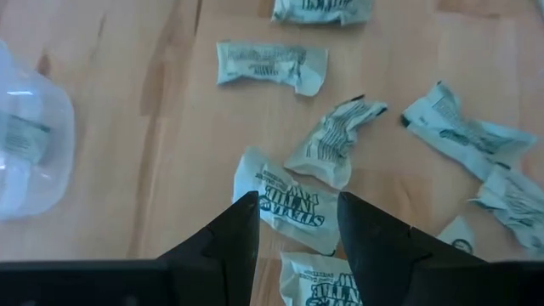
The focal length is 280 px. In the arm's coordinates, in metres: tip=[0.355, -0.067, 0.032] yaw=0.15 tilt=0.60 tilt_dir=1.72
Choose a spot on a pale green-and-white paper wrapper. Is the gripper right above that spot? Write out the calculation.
Pale green-and-white paper wrapper: pixel (297, 206)
Where the gripper would land: (296, 206)
Error right in the image ≈ 0.001 m
Error up in the image ≈ 0.000 m
Image right, in the arm's axes = (cos(yaw), sin(yaw)) = (cos(0.15), sin(0.15)) = (0.989, 0.149)
Image up, in the arm's axes = (-sin(yaw), cos(yaw)) = (-0.149, 0.989)
Move = error right × image right + error up × image up = 0.001 × (0.989, 0.149) + 0.000 × (-0.149, 0.989) = (0.001, 0.000) m
New position = tip + move = (0.355, -0.067) + (0.001, 0.000) = (0.356, -0.067) m
Distance to move = √(0.001² + 0.000²) = 0.001 m
Lined up (within 0.02 m)? 0.001 < 0.02, so yes
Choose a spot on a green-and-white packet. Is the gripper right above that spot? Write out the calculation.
Green-and-white packet: pixel (291, 65)
Where the gripper would land: (296, 206)
Error right in the image ≈ -0.001 m
Error up in the image ≈ 0.070 m
Image right, in the arm's axes = (cos(yaw), sin(yaw)) = (cos(0.15), sin(0.15)) = (0.989, 0.149)
Image up, in the arm's axes = (-sin(yaw), cos(yaw)) = (-0.149, 0.989)
Move = error right × image right + error up × image up = -0.001 × (0.989, 0.149) + 0.070 × (-0.149, 0.989) = (-0.011, 0.069) m
New position = tip + move = (0.355, -0.067) + (-0.011, 0.069) = (0.344, 0.002) m
Distance to move = √((-0.011)² + 0.069²) = 0.070 m
Lined up (within 0.02 m)? 0.070 ≥ 0.02, so no
